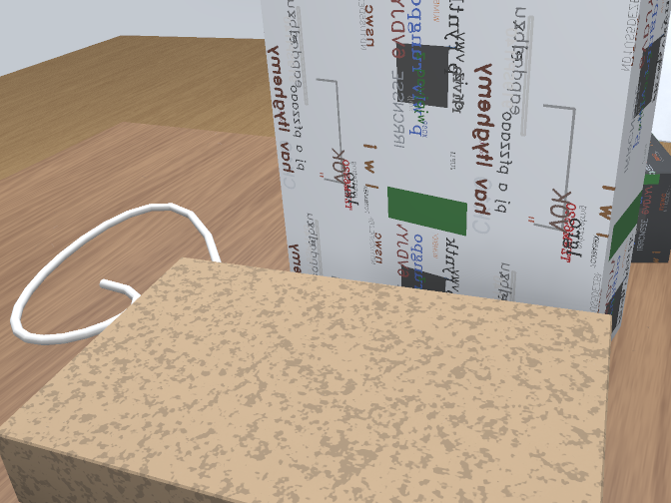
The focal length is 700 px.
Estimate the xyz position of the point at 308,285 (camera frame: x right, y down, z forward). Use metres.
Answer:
(-0.015, 0.019, 0.384)

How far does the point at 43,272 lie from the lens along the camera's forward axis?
0.494 m

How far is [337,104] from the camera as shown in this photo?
15.18 inches

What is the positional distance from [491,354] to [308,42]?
0.190 m

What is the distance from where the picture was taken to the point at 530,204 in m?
0.344

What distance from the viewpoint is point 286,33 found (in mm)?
385

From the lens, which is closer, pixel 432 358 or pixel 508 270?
pixel 432 358

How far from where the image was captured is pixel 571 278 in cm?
34.9

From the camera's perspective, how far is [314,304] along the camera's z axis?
14.46 inches

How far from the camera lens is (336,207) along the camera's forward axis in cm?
41.9

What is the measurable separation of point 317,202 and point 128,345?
0.478 ft

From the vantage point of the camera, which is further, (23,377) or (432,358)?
(23,377)

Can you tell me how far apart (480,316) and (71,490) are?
0.204 meters

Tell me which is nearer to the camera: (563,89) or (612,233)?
(563,89)

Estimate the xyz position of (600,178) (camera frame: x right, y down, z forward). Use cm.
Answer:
(11.8, -3.3, 31.9)

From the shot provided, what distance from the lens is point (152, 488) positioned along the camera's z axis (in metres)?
0.271

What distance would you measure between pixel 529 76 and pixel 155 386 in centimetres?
21.9
